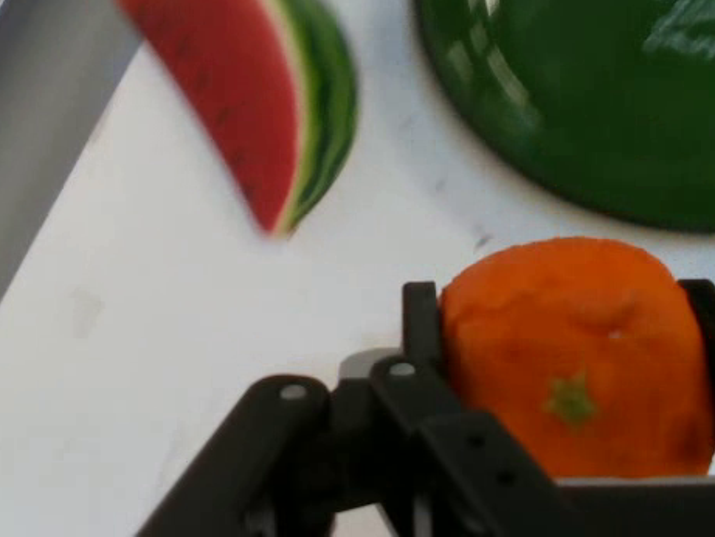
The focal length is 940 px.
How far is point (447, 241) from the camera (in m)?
0.389
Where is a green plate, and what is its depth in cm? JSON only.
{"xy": [619, 87], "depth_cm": 38.6}
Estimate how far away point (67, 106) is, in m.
0.450
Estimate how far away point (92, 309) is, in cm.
41.9
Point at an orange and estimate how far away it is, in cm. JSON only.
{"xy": [574, 359], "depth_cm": 15.1}
